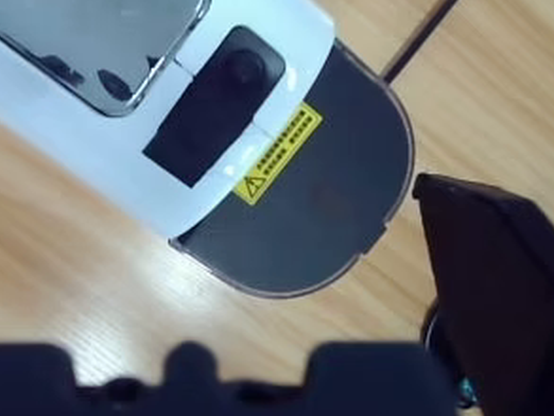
What's the distance from my viewpoint to the point at (x=144, y=314)? Use inches.
Roughly 15.6 inches
The point at (x=492, y=10) — depth? Use inches.
Roughly 16.4 inches
Checking: how far is the point at (x=84, y=161) from my camera right now? Use inches.
Roughly 6.9 inches
